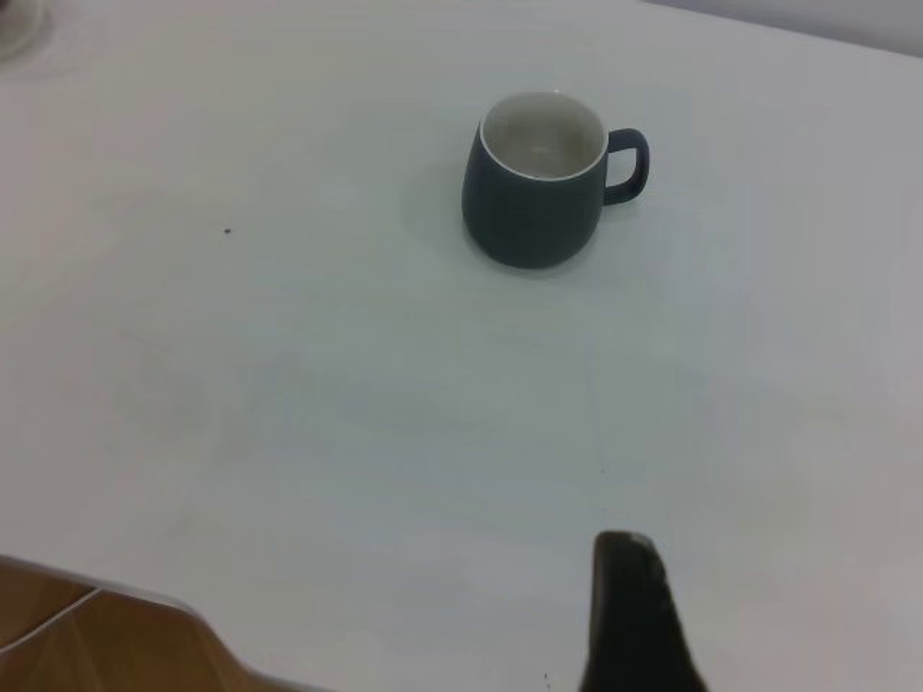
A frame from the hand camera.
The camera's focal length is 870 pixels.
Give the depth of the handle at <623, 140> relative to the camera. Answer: 59.0 cm
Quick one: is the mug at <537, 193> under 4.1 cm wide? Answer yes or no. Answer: No
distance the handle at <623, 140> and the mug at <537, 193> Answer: 10.9 cm
